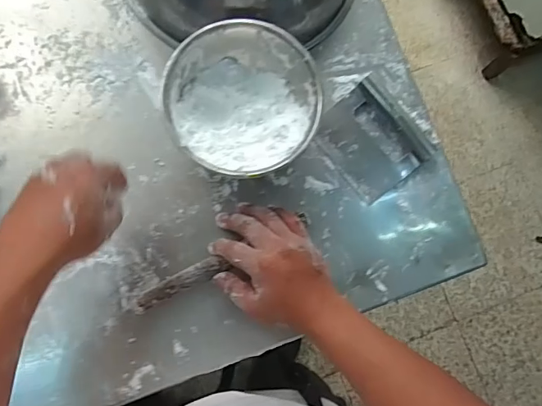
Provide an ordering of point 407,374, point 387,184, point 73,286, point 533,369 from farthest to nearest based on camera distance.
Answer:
point 533,369 > point 387,184 > point 73,286 > point 407,374

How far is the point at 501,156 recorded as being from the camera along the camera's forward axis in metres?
1.591

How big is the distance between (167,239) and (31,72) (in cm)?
26.3

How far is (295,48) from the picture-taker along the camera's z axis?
20.57 inches

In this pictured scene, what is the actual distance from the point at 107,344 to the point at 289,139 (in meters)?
0.313

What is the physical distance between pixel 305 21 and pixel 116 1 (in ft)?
0.783

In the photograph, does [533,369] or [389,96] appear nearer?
[389,96]

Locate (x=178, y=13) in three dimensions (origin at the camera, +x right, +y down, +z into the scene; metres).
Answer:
(-0.114, -0.230, 0.579)

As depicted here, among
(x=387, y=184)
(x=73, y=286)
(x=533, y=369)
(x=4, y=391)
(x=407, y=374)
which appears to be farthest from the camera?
(x=533, y=369)

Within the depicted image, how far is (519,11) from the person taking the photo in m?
1.457

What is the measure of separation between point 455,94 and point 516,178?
1.142ft

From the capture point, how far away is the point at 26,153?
536 millimetres

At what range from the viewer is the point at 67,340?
19.85 inches

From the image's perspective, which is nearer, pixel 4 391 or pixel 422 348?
pixel 4 391

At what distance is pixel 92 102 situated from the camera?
56.2cm

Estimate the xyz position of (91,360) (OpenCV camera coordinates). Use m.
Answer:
(-0.205, 0.180, 0.505)

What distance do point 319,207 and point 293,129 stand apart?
3.89 inches

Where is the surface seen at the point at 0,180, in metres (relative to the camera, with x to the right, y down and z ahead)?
(-0.316, -0.025, 0.529)

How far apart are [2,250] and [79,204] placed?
0.067 m

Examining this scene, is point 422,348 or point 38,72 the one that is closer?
point 38,72

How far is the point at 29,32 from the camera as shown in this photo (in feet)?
1.867

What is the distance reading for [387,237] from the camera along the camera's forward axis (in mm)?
570

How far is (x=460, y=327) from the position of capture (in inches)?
57.25
